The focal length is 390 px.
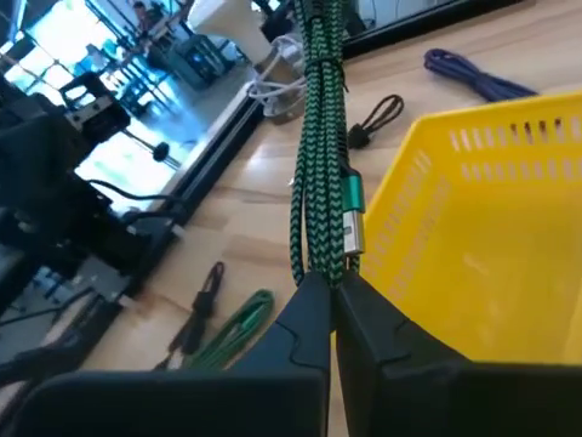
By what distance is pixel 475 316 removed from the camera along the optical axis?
0.664 feet

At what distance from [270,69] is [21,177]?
319 millimetres

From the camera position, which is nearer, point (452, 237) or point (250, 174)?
point (452, 237)

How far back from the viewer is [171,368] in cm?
33.5

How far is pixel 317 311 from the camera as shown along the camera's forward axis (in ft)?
0.257

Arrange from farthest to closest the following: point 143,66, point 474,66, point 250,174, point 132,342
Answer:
point 143,66 → point 250,174 → point 132,342 → point 474,66

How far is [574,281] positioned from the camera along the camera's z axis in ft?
0.601

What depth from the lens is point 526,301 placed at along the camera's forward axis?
0.191 m

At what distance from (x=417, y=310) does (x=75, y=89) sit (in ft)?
1.116

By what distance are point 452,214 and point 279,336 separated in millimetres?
213

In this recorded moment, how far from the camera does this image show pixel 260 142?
546 mm

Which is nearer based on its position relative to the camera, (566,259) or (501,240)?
(566,259)

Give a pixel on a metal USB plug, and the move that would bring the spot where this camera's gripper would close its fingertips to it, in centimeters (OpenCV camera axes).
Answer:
(349, 231), offset (0.5, -1.6, -0.5)

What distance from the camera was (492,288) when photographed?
0.206 m

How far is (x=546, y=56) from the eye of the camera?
0.297 metres

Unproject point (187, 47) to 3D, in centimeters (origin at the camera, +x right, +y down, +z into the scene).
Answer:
(-100.4, -165.1, 380.3)

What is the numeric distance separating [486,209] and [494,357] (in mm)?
93

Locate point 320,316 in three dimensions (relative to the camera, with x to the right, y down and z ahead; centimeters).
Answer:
(0.6, 1.9, 7.6)
